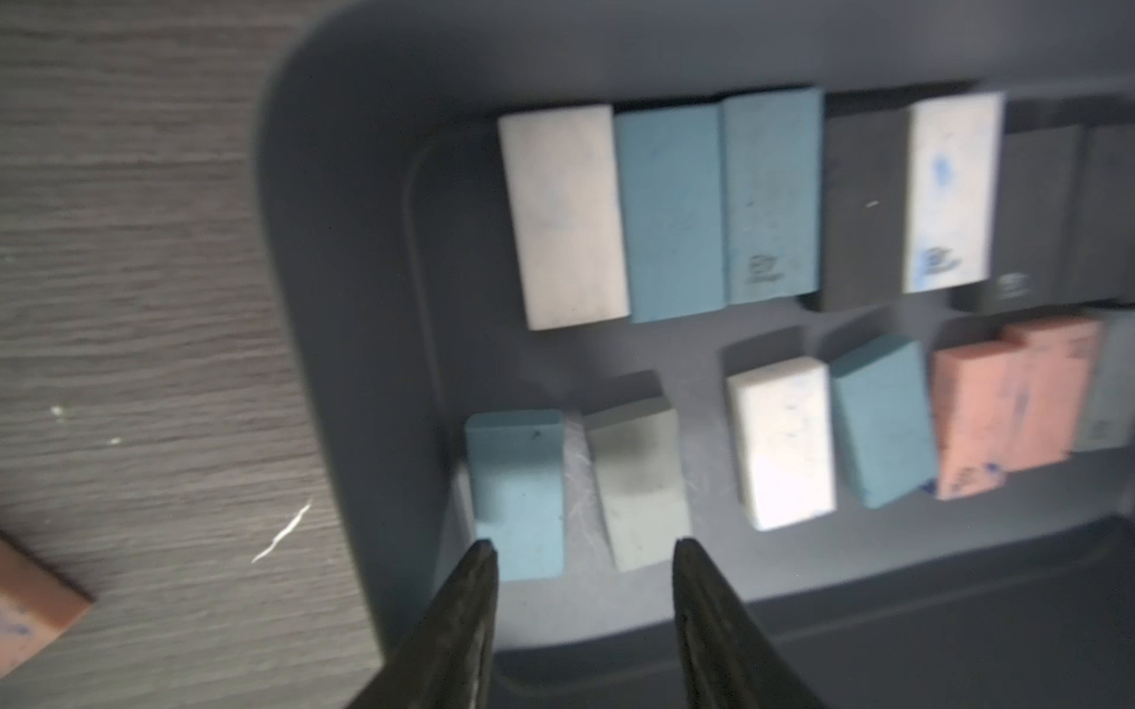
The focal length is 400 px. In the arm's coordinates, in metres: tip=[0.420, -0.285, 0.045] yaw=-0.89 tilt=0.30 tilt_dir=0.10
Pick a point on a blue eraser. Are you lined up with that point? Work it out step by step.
Blue eraser: pixel (516, 491)
Spot straight below the gripper: (568, 523)
Gap right in the picture ~ -0.014 m
Gap up in the picture ~ 0.010 m
Picture right, in the arm's axes = (cos(yaw), sin(yaw)) = (cos(-0.89), sin(-0.89)) = (0.629, -0.777)
Picture up, in the arm's axes = (-sin(yaw), cos(yaw)) = (0.777, 0.629)
Move = gap right * picture right + gap up * picture up = -0.014 * (0.629, -0.777) + 0.010 * (0.777, 0.629) = (-0.001, 0.017) m
Target = tip + move = (0.420, -0.285) + (-0.001, 0.017) = (0.419, -0.268) m
Distance to move = sqrt((-0.001)**2 + 0.017**2) = 0.017 m
Lined up (within 0.02 m)? 0.017 < 0.02, so yes
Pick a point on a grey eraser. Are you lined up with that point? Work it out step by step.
Grey eraser: pixel (639, 485)
Spot straight below the gripper: (568, 523)
Gap right in the picture ~ 0.021 m
Gap up in the picture ~ 0.008 m
Picture right, in the arm's axes = (cos(yaw), sin(yaw)) = (cos(-0.89), sin(-0.89)) = (0.629, -0.777)
Picture up, in the arm's axes = (-sin(yaw), cos(yaw)) = (0.777, 0.629)
Move = gap right * picture right + gap up * picture up = 0.021 * (0.629, -0.777) + 0.008 * (0.777, 0.629) = (0.019, -0.011) m
Target = tip + move = (0.420, -0.285) + (0.019, -0.011) = (0.439, -0.296) m
Distance to move = sqrt(0.019**2 + (-0.011)**2) = 0.022 m
Lined up (within 0.02 m)? 0.022 >= 0.02, so no
